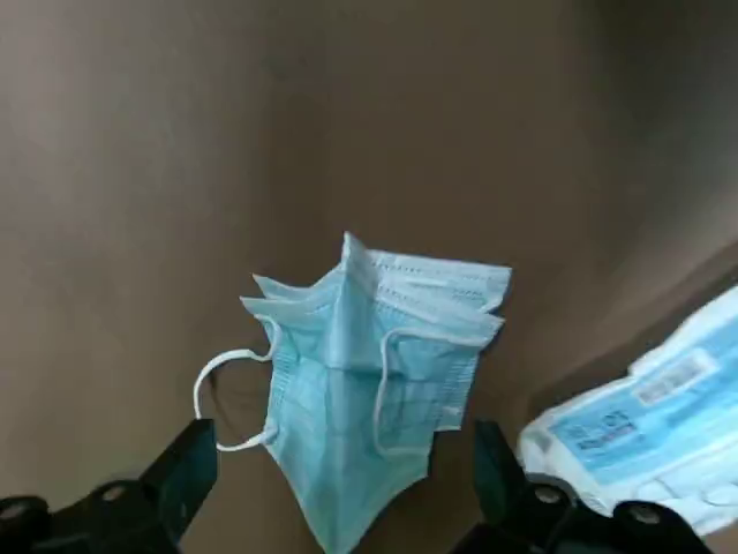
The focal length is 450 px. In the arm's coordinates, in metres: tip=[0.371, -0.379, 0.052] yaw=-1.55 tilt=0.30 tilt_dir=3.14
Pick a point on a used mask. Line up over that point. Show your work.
Used mask: at (366, 366)
Going straight down, the gripper lands at: (353, 366)
Offset right in the picture ≈ 0.005 m
Offset up in the picture ≈ -0.002 m
Picture right, in the arm's axes = (cos(yaw), sin(yaw)) = (cos(-1.55), sin(-1.55)) = (0.021, -1.000)
Picture up, in the arm's axes = (-sin(yaw), cos(yaw)) = (1.000, 0.021)
Move = offset right · picture right + offset up · picture up = 0.005 · (0.021, -1.000) + (-0.002) · (1.000, 0.021) = (-0.002, -0.005) m
Goal = tip + move = (0.371, -0.379) + (-0.002, -0.005) = (0.369, -0.384) m
Distance to move = √((-0.002)² + (-0.005)²) = 0.005 m
Lined up before moving (within 0.02 m)? 0.005 < 0.02, so yes
